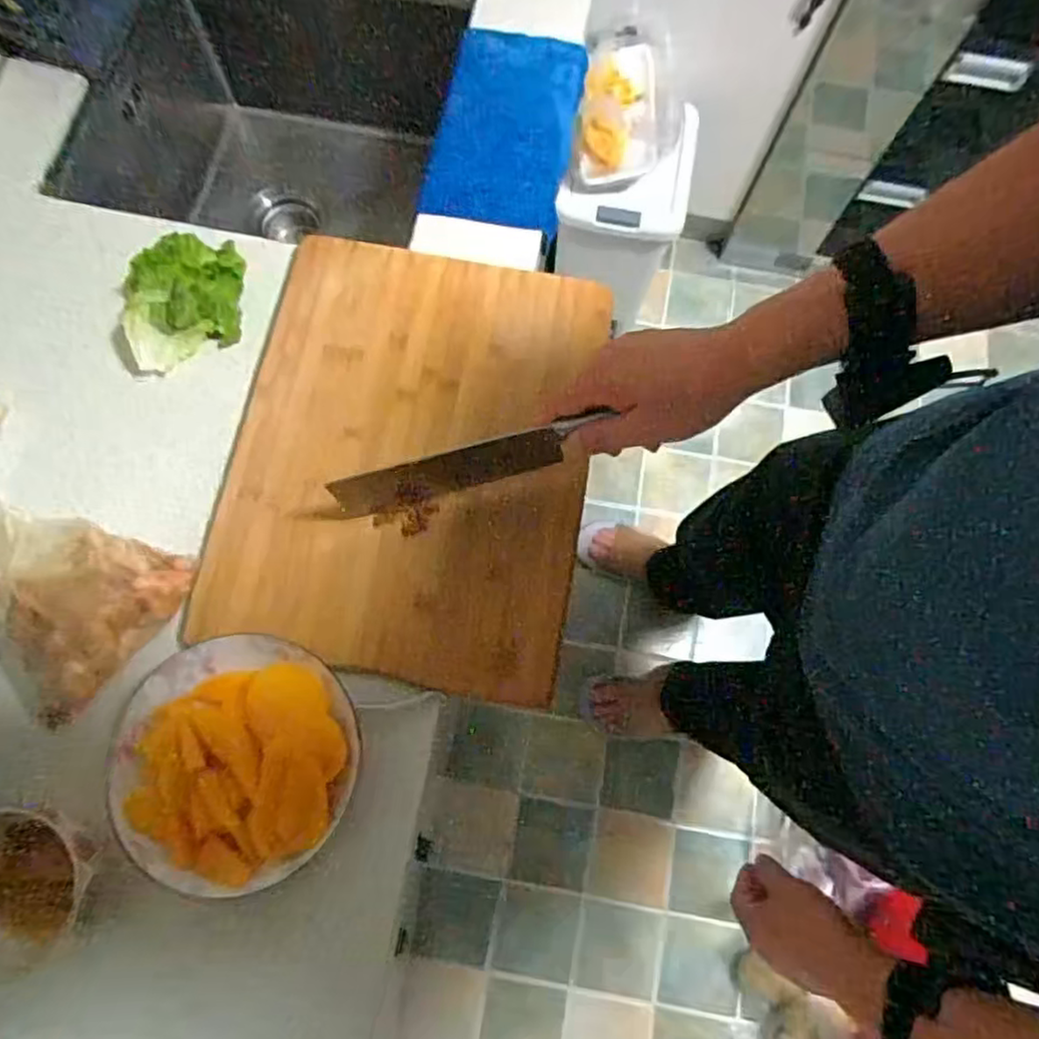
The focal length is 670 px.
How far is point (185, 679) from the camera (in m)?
0.470
